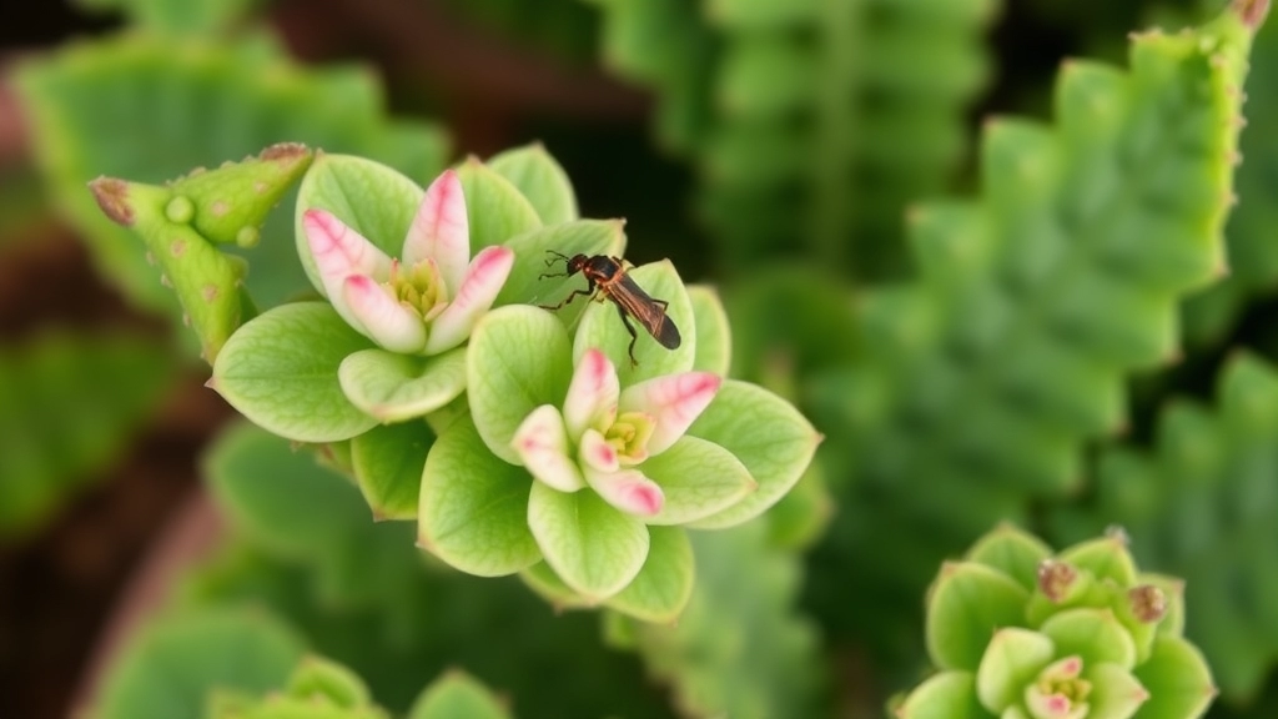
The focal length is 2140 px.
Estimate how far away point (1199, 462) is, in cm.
22.3
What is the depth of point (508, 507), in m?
0.15
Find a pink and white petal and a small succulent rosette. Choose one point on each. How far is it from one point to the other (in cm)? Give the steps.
Pink and white petal: pixel (441, 229), depth ≈ 15.0 cm
Small succulent rosette: pixel (397, 293), depth ≈ 15.1 cm
Gap across the image ≈ 0.5 cm
Depth gap = 15.1 - 15.0 = 0.1 cm
Straight-line distance = √(gap across the image² + depth gap²) = √(0.5² + 0.1²) = 0.5 cm
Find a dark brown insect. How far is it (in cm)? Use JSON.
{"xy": [620, 296], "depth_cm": 15.1}
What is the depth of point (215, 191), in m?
0.15
